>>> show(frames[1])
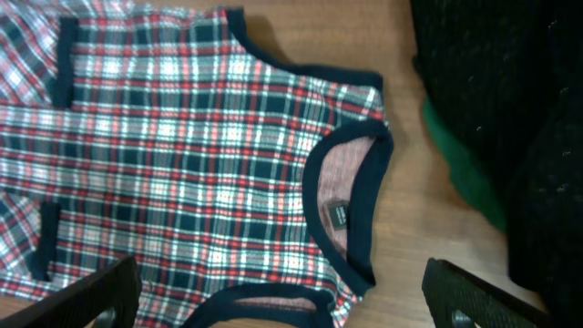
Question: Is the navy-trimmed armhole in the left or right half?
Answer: Left.

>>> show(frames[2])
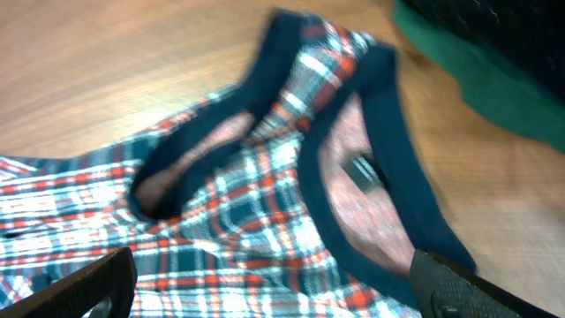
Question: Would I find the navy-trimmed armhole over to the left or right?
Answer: Right.

